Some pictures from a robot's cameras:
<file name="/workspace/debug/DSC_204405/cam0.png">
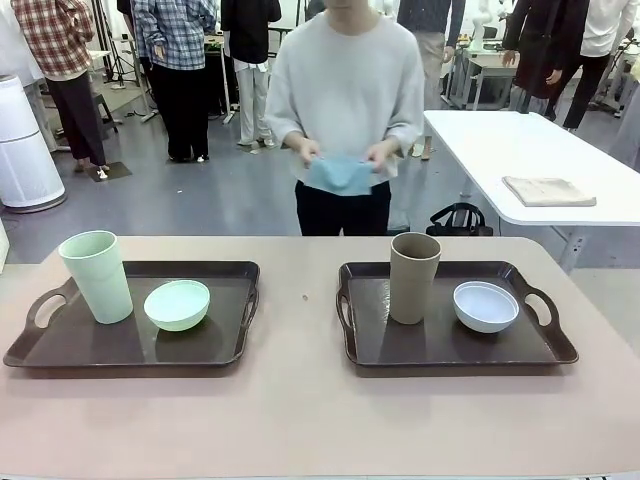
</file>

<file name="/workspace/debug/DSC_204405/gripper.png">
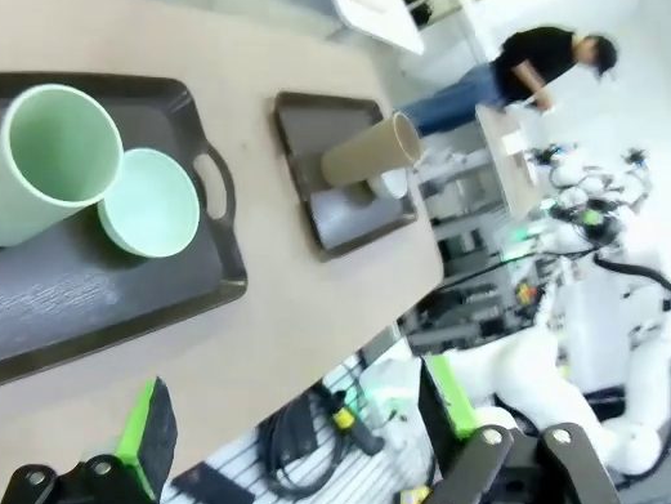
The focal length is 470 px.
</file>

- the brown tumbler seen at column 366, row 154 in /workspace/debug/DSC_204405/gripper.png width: 3 in
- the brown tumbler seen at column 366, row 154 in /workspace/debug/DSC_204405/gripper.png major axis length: 7 in
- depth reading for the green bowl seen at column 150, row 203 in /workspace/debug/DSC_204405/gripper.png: 18 in
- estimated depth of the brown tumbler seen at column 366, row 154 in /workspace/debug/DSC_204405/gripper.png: 29 in
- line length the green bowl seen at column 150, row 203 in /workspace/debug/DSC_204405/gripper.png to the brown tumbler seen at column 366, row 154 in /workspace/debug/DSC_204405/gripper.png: 15 in
